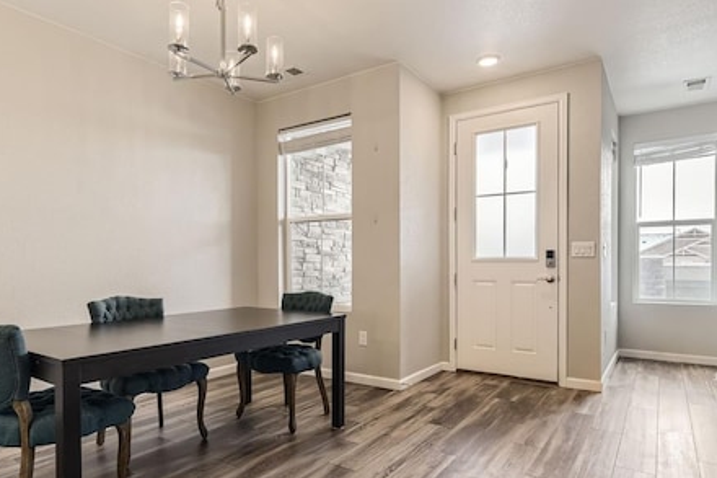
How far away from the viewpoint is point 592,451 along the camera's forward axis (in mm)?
2659

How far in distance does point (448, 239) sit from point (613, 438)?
7.26 ft

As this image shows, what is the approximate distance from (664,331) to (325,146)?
4.10 m

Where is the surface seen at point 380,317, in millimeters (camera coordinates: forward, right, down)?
(3947, 178, 686)

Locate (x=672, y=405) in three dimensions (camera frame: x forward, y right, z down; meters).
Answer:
(3.52, 2.33, 1.25)

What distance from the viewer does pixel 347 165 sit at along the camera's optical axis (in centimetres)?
444

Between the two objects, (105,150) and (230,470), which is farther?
(105,150)

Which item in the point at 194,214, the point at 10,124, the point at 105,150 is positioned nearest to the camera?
the point at 10,124

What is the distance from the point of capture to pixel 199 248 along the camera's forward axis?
13.5 ft

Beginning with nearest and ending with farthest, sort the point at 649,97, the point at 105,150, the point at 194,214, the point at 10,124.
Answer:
the point at 10,124, the point at 105,150, the point at 194,214, the point at 649,97

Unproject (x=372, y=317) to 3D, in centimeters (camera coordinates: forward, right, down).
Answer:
(399, 11, 69)

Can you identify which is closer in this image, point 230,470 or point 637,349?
point 230,470

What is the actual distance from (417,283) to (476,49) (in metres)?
1.95

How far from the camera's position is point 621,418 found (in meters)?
3.21

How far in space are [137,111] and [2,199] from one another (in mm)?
1243

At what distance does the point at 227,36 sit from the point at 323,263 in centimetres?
218

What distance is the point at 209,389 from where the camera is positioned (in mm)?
3818

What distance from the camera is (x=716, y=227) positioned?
4.91 meters

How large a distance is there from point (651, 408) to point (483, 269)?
1663 mm

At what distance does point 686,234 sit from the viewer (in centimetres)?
504

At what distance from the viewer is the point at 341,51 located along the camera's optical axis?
147 inches

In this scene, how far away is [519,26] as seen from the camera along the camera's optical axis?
11.2ft

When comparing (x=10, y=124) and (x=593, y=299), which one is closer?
(x=10, y=124)
